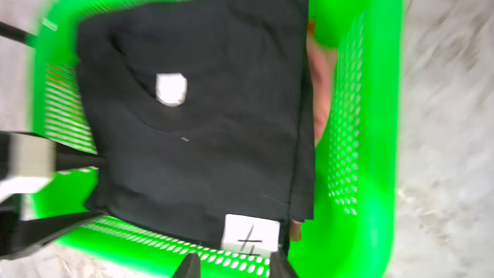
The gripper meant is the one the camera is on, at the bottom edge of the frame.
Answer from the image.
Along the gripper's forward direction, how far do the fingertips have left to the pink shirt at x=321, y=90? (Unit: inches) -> 4.8 inches
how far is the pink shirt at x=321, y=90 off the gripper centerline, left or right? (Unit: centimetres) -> right 7.6 centimetres
